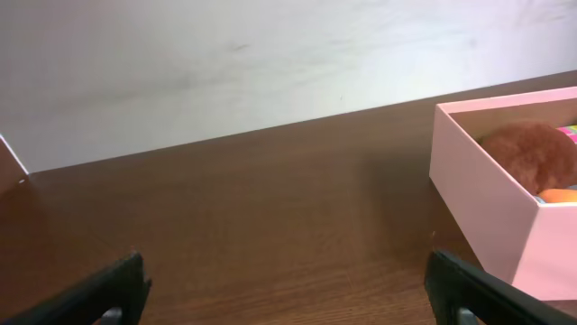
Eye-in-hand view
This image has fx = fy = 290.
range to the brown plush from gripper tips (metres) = 0.32
